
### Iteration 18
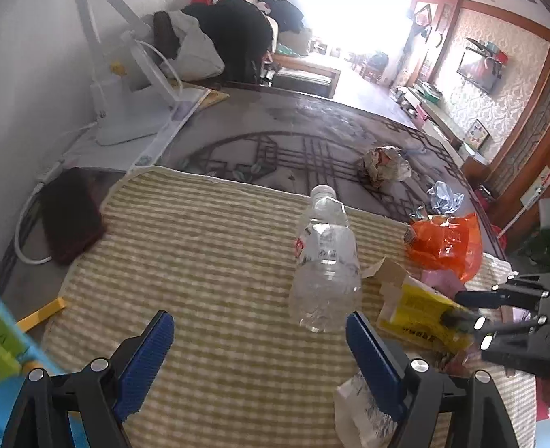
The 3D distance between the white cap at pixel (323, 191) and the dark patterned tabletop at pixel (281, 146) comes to 5.9 inches.
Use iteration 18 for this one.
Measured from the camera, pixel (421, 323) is 7.8 inches away.

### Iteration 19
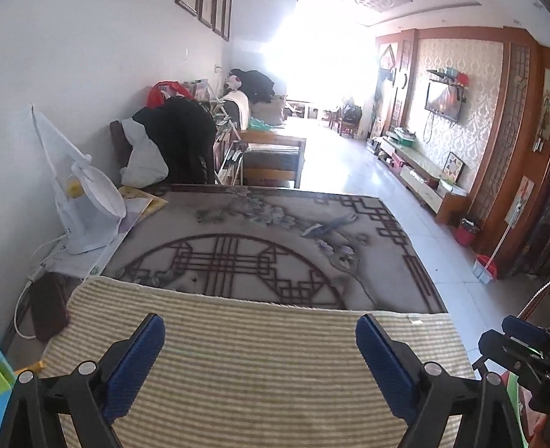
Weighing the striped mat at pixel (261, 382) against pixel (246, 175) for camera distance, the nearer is the striped mat at pixel (261, 382).
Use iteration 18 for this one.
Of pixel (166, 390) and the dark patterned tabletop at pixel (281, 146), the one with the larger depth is the dark patterned tabletop at pixel (281, 146).
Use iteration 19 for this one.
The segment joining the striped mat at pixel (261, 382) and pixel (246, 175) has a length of 76.9 inches.
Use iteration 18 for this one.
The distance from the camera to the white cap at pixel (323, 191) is 11.5 inches.
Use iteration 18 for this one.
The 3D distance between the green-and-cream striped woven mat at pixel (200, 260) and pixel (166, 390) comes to 5.2 inches.
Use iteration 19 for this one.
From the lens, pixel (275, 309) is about 15.2 inches away.
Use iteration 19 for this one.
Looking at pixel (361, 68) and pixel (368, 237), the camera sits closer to pixel (368, 237).
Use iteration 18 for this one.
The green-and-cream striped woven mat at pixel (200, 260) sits 9.5 inches from the camera.
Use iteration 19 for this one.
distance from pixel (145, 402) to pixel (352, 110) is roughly 206.3 inches
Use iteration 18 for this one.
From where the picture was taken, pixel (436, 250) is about 10.2 inches away.
